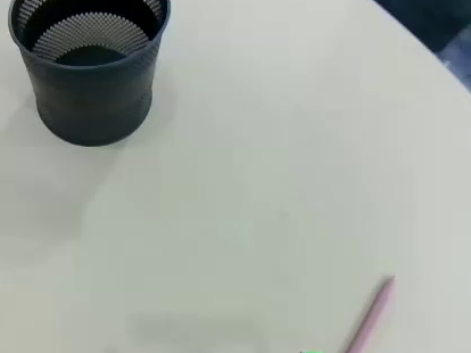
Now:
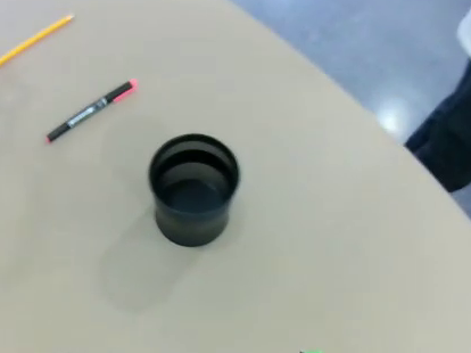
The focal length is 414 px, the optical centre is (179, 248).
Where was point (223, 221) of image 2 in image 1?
[145, 94]
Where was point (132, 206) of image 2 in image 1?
[3, 101]
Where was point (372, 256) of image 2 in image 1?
[361, 131]
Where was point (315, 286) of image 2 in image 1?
[295, 178]
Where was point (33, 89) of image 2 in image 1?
out of view
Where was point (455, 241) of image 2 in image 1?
[451, 110]
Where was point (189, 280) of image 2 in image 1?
[105, 196]
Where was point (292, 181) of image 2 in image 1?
[236, 38]
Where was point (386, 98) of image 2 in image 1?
out of view
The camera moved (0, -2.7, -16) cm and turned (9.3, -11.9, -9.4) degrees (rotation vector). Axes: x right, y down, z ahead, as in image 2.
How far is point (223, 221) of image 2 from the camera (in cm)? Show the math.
Match in image 1: (145, 94)
Lens distortion: too large to triangulate
Depth ~ 41.6 cm
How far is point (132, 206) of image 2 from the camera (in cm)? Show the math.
Match in image 1: (3, 101)
Lens distortion: too large to triangulate
Depth ~ 46.2 cm
